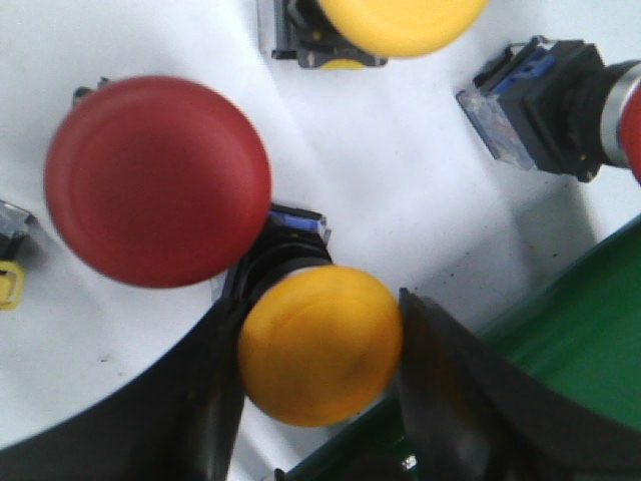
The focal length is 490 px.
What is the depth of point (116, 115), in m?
0.079
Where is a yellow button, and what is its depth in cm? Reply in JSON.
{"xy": [317, 345], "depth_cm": 10.4}
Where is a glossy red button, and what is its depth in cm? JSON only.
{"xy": [156, 181], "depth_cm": 8.3}
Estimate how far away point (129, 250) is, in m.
0.085
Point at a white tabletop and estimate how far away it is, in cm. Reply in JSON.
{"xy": [401, 191], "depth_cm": 18.6}
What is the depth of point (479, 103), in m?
0.171
